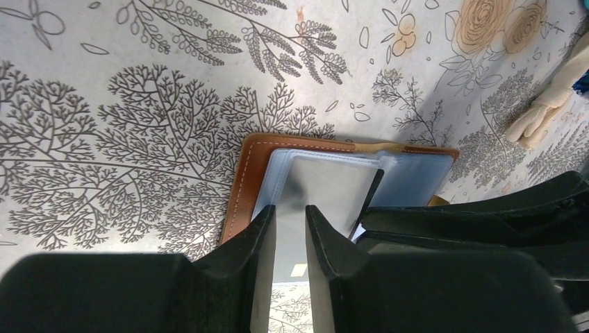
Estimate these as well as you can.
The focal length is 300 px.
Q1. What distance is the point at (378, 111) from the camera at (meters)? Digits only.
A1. 0.154

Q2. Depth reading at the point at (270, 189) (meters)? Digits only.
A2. 0.144

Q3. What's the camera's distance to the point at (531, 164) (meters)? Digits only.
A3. 0.292

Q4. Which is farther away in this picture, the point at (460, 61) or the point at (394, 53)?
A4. point at (460, 61)

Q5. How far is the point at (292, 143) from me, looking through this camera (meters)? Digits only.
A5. 0.137

